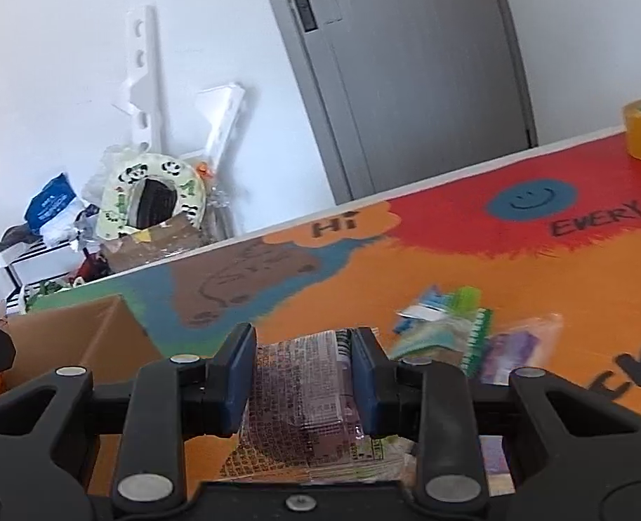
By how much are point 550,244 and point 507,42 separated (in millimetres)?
1708

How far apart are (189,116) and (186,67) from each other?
189 millimetres

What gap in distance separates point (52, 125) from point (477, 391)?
87.67 inches

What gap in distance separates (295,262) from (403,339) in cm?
20.7

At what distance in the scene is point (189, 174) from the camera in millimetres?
1705

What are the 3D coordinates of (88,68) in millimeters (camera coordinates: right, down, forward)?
(-912, -742, 1823)

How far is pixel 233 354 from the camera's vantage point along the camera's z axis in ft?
0.379

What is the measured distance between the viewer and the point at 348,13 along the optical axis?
5.809ft

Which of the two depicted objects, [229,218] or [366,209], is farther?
[229,218]

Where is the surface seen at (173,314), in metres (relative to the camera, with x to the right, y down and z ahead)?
(-0.147, 0.056, 0.516)

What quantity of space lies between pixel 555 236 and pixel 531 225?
35 millimetres

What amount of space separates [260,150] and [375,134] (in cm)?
44.5

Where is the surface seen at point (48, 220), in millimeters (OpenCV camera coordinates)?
(-1131, -148, 1981)

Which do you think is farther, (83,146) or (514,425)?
(83,146)

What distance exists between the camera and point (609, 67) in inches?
46.77

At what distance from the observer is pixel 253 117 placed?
1.928 meters

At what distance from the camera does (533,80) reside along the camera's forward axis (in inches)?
69.63

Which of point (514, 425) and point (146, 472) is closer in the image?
point (146, 472)

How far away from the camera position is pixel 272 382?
12.8cm

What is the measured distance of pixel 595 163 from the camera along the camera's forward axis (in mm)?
518

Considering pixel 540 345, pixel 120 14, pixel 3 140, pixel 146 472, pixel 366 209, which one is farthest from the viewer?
pixel 3 140

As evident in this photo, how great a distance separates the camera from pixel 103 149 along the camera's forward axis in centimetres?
196.9

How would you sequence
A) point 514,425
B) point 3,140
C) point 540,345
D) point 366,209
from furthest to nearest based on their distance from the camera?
point 3,140 > point 366,209 > point 540,345 > point 514,425
